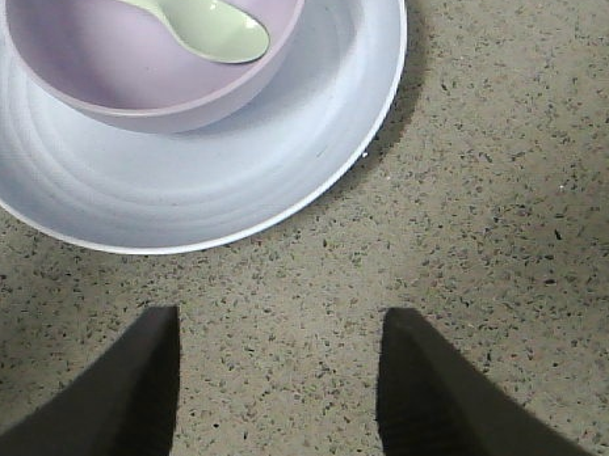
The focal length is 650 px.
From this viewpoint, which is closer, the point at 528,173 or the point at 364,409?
the point at 364,409

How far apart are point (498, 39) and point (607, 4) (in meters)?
0.058

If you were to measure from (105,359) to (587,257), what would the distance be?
0.239 meters

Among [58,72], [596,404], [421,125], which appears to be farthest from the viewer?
[421,125]

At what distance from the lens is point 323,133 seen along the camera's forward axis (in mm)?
298

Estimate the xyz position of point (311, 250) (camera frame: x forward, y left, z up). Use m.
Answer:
(0.286, -0.003, -0.010)

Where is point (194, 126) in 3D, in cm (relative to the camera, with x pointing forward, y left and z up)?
(27.6, 4.7, 4.4)

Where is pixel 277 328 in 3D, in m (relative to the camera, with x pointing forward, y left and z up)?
(0.274, 0.011, -0.042)

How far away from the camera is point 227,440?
0.850 feet

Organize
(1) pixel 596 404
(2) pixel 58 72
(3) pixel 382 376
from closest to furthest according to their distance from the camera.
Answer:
(3) pixel 382 376 → (1) pixel 596 404 → (2) pixel 58 72

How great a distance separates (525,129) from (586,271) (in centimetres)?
7.0

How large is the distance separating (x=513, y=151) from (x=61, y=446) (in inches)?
10.44

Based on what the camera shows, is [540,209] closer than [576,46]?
Yes

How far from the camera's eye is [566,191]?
0.292 meters

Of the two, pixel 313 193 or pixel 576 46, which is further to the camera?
pixel 576 46

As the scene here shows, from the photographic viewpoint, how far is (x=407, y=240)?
0.287m

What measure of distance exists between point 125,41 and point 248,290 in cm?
14.3

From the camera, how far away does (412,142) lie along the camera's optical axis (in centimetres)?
30.4

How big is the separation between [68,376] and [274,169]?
0.124m

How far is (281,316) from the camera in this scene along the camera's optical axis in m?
0.276

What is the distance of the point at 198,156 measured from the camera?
30.0 centimetres

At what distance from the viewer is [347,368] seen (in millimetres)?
268

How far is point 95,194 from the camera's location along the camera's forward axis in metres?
0.290
